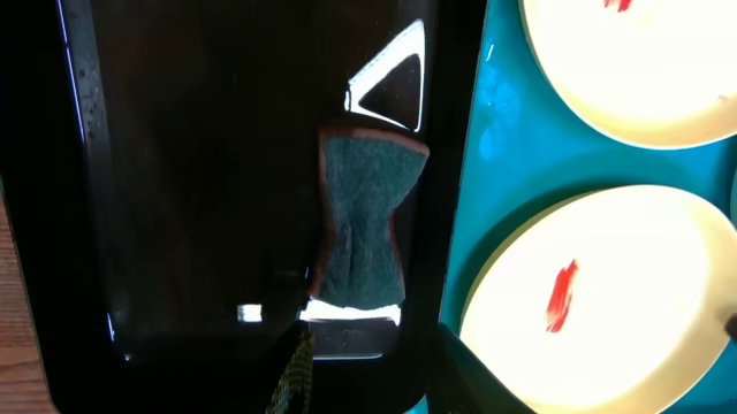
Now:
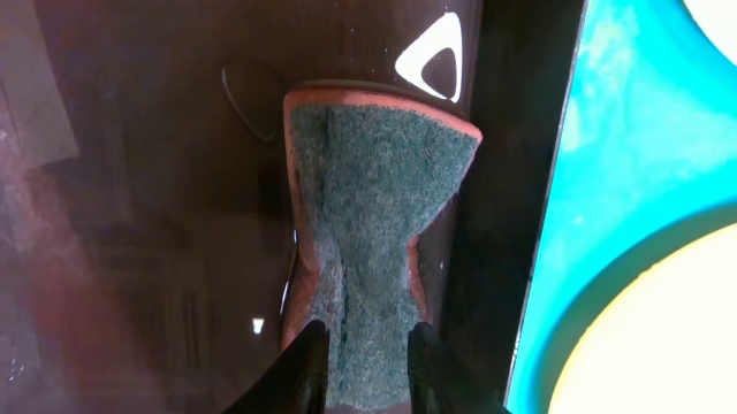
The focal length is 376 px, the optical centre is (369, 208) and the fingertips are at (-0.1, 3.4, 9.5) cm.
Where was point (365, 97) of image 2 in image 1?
[365, 132]
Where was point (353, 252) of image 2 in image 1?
[357, 218]
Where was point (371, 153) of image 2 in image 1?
[368, 163]
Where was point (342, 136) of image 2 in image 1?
[353, 154]
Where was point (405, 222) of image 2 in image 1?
[387, 201]
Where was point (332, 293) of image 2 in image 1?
[344, 242]
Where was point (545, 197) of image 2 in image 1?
[460, 177]
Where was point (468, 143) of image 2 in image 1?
[421, 157]
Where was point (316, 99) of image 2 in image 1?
[338, 133]
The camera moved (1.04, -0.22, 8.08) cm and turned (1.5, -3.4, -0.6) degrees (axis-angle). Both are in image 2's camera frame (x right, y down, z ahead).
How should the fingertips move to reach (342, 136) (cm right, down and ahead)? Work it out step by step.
Same point in image 1: (353, 154)
Lens distortion: small
Corrected for the turn = (353, 154) rotated by (-1.5, 3.4, 0.6) degrees = (376, 164)
Shift in x = 376 - 342 = 34 px
Pixels from centre = 376 - 369 = 7 px
Depth = (focal length · move right - pixels from centre · move ahead) / shift = (376 · 1.04 - 7 · 8.08) / 34 = (391.04 - 56.56) / 34 = 334.48 / 34 = 9.8 cm
Right of the camera = (x - centre x) · depth / focal length = (342 - 369) · 9.8 / 376 = -0.7 cm
Down from the camera = (y - centre y) · depth / focal length = (136 - 208) · 9.8 / 376 = -1.9 cm
Offset = (right, down, depth) - fingertips = (-0.7, -1.9, 9.8) - (-0.1, 3.4, 9.5) = (-0.6, -5.3, 0.3) cm
Is that point where the fingertips would close? no
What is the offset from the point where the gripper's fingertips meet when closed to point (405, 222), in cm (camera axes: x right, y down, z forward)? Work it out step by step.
Same point in image 1: (387, 201)
Lens distortion: small
Corrected for the turn = (387, 201) rotated by (-1.5, 3.4, 0.6) degrees = (409, 211)
Shift in y = 211 - 222 = -11 px
Pixels from centre = 211 - 208 = 3 px
Depth = (focal length · move down - pixels from centre · move ahead) / shift = (376 · (-0.22) - 3 · 8.08) / (-11) = (-82.72 - 24.24) / (-11) = -106.96 / (-11) = 9.7 cm
Right of the camera = (x - centre x) · depth / focal length = (405 - 369) · 9.7 / 376 = 0.9 cm
Down from the camera = (y - centre y) · depth / focal length = (222 - 208) · 9.7 / 376 = 0.4 cm
Offset = (right, down, depth) - fingertips = (0.9, 0.4, 9.7) - (-0.1, 3.4, 9.5) = (1.0, -3.0, 0.2) cm
Is that point where the fingertips would close? no
